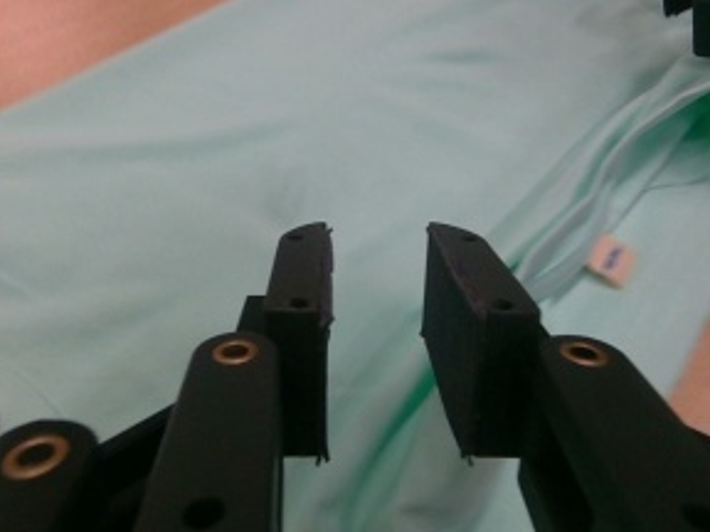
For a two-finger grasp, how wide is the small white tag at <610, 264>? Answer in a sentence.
It measures about 13 millimetres.
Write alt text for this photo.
Black gripper jaws hover over a pale green cloth with a small label, lying on a brownish-orange surface.
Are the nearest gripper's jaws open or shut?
The jaws are open, with a gap between them.
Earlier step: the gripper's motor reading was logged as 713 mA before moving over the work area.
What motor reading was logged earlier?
The motor reading logged earlier was 713 mA.
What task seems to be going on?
A robot seems to be handling or folding a piece of fabric on a table.
